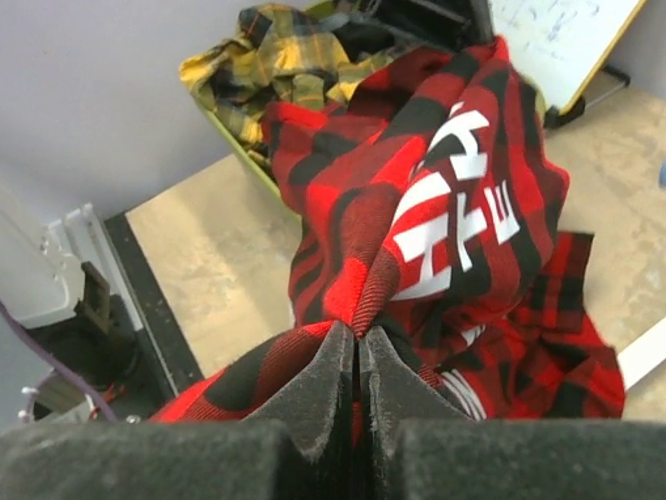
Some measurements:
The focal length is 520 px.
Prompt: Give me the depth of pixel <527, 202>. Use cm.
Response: Approximately 22.6 centimeters.

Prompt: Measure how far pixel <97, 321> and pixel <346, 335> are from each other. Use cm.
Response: Approximately 46.2 centimeters.

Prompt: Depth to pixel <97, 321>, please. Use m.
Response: Approximately 0.519 meters.

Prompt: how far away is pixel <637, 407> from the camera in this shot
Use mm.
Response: Approximately 458 millimeters.

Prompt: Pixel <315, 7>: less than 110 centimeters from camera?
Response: Yep.

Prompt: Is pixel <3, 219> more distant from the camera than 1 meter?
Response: Nope.

